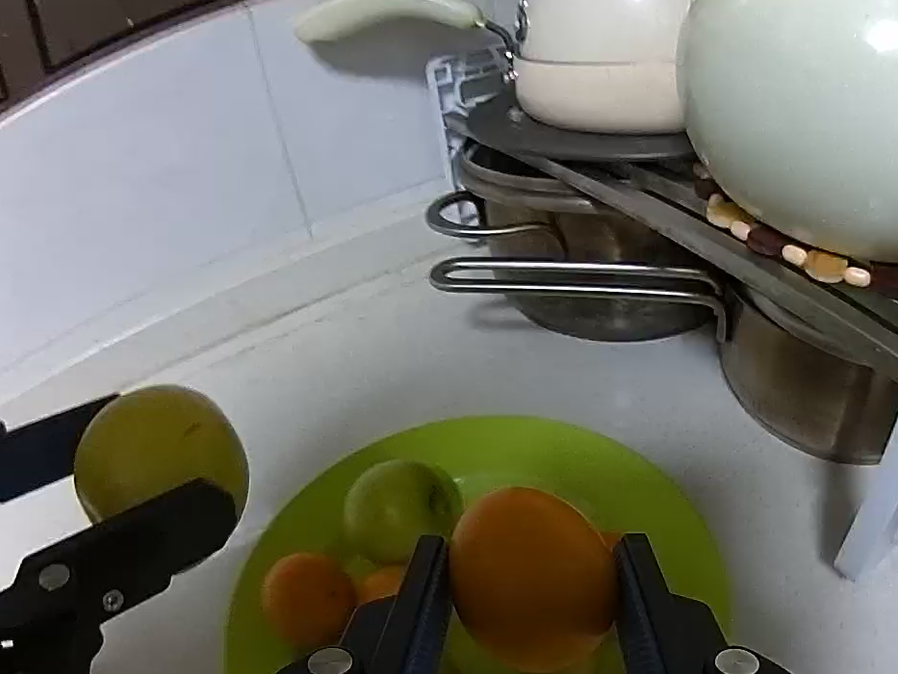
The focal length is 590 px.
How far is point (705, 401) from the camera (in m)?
0.335
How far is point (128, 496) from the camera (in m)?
0.114
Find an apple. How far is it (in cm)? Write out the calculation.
Pixel: (402, 500)
Edge pixels: (347, 540), (447, 476)
Apparent size = √((447 - 347)² + (540 - 476)²) = 119 px
Real size ≈ 5.4 cm
Depth = focal length · real size / apparent size = 590 · 5.4 / 119 = 26.8 cm
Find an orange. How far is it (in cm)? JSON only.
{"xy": [530, 573], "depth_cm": 10.3}
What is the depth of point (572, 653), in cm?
10.4
